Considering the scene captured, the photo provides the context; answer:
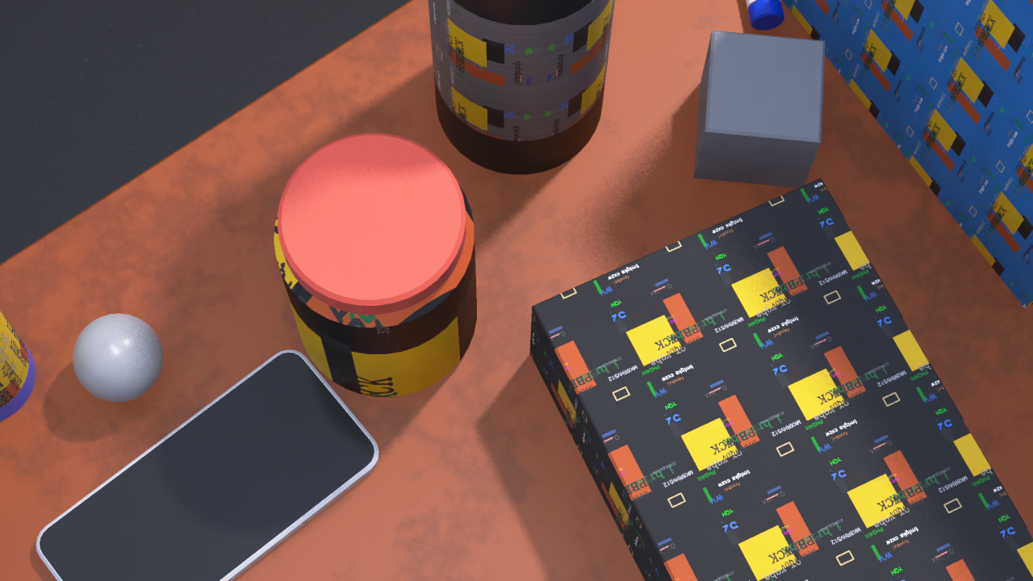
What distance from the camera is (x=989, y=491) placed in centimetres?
79.7

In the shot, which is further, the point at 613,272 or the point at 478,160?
the point at 478,160

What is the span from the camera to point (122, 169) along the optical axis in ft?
5.271

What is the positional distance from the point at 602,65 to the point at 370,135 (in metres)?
0.136

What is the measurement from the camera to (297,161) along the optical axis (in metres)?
0.928

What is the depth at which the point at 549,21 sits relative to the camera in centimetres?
78.1

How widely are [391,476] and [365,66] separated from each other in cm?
22.5

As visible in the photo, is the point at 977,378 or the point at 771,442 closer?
the point at 771,442

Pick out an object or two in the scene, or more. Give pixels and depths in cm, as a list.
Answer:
- jar [378, 264]: 77.2 cm
- cube [759, 109]: 87.8 cm

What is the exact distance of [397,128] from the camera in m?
0.935

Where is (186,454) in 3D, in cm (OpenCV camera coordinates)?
(-15.9, 7.9, 86.2)

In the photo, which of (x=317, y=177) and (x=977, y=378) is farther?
(x=977, y=378)

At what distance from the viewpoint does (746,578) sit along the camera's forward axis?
782mm

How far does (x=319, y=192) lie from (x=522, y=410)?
16.6 centimetres

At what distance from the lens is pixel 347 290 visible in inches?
30.23

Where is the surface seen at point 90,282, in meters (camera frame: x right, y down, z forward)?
(-0.215, -0.004, 0.903)

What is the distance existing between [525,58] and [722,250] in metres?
0.130

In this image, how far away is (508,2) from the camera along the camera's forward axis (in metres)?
0.764
